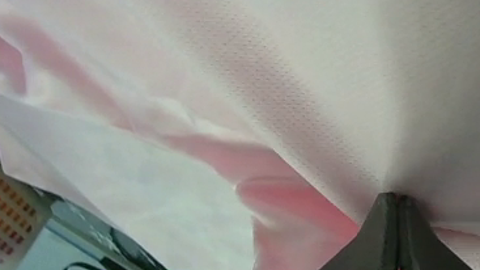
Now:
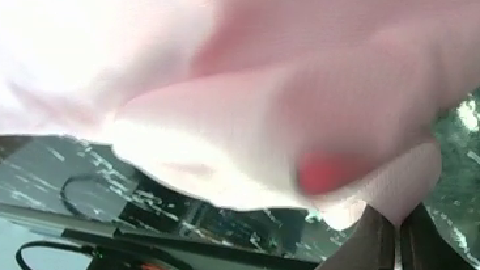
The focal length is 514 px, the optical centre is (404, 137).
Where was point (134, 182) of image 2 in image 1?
out of view
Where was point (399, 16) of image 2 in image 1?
out of view
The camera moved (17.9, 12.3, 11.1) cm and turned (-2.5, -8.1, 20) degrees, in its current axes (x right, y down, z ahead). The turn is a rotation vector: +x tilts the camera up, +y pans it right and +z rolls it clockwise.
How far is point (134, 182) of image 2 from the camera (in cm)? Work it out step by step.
Same point in image 1: out of view, so can't triangulate
Depth by eye ≈ 30.7 cm
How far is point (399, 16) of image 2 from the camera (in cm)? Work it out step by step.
Same point in image 1: out of view, so can't triangulate
Depth by eye ≈ 10.2 cm
